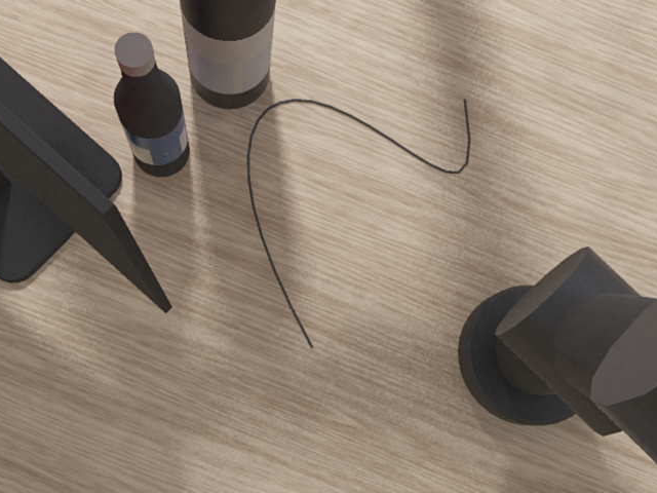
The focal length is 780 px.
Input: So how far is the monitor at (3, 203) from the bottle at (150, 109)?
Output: 9.0 inches
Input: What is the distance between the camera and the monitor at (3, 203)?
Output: 31.0 inches
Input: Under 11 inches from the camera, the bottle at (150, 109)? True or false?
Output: false
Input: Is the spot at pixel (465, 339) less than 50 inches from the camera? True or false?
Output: true
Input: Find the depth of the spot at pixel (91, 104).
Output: 32.7 inches
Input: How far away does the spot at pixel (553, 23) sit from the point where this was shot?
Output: 36.0 inches
